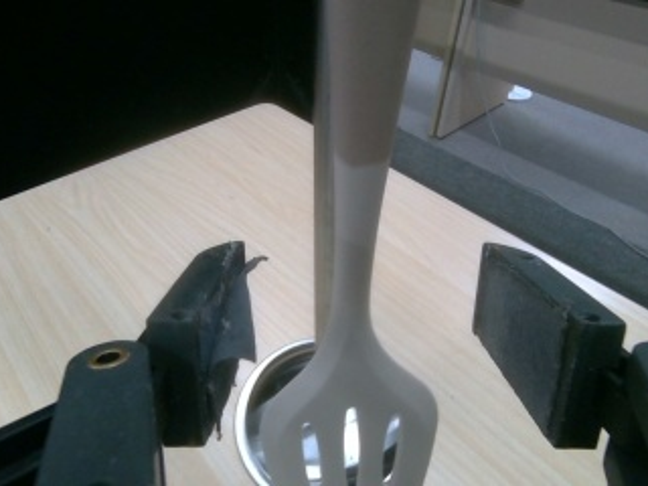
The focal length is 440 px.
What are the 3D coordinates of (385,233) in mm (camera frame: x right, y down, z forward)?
(74, -11, 526)

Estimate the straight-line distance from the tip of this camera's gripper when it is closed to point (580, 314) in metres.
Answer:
0.05

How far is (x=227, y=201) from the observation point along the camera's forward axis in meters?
0.56

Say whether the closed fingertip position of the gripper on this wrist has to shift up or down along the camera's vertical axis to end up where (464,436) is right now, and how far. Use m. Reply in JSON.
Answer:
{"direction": "down", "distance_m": 0.148}

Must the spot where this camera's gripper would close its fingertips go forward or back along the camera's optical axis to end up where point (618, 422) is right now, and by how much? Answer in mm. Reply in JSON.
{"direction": "back", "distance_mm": 43}

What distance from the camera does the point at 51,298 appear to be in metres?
0.44

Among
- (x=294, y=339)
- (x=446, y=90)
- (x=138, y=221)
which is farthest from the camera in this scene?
(x=446, y=90)

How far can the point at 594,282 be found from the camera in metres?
0.48

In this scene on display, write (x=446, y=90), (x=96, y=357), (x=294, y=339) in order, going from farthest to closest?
(x=446, y=90)
(x=294, y=339)
(x=96, y=357)

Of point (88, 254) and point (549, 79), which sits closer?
point (88, 254)

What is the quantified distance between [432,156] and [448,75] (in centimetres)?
34.5

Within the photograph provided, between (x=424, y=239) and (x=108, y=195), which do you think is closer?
(x=424, y=239)

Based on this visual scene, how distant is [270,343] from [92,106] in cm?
57.6

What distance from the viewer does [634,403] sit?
64 mm

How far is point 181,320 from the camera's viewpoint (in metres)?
0.07

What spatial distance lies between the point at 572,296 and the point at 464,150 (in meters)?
2.08

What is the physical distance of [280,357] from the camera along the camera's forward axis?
389mm

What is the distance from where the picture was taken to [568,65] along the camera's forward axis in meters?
1.56

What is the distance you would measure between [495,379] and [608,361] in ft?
1.14

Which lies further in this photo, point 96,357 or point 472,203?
point 472,203

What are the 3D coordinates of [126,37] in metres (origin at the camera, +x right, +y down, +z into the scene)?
(-0.332, -0.346, 0.733)

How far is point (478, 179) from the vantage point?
186.9 centimetres

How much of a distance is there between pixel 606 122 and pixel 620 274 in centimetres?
116.2

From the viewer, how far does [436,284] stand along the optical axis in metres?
0.47

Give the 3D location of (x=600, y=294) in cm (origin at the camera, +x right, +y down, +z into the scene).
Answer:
(29.5, 5.5, 46.9)

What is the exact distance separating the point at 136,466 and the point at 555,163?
223.1cm

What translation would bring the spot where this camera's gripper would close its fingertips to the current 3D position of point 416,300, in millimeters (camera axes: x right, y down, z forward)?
(86, 53, 340)
